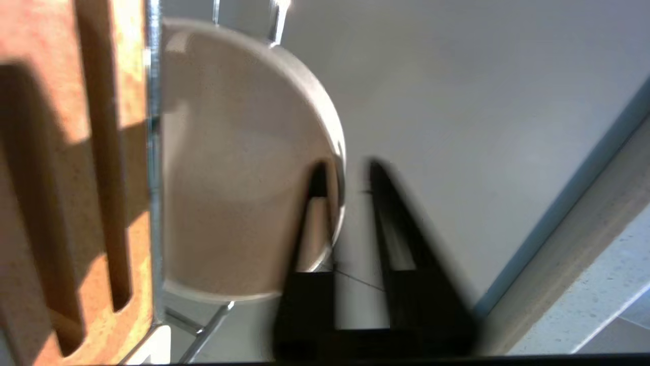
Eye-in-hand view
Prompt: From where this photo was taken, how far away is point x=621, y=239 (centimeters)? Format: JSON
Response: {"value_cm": 22.1}

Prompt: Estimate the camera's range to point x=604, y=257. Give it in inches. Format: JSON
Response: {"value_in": 9.1}

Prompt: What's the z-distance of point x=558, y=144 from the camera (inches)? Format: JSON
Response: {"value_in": 8.8}

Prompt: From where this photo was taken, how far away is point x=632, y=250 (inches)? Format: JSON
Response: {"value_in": 8.7}

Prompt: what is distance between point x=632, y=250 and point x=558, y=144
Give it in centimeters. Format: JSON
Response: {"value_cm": 8.7}

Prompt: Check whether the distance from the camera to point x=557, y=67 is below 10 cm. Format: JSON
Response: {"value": false}

